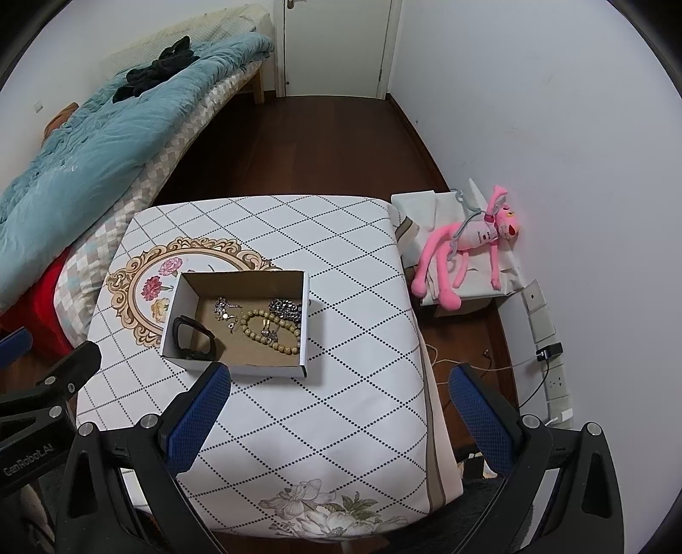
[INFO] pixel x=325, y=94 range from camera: 180.8cm
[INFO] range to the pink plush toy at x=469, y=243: 74.4cm
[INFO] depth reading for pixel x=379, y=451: 28.5cm
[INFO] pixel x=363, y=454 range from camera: 28.3cm
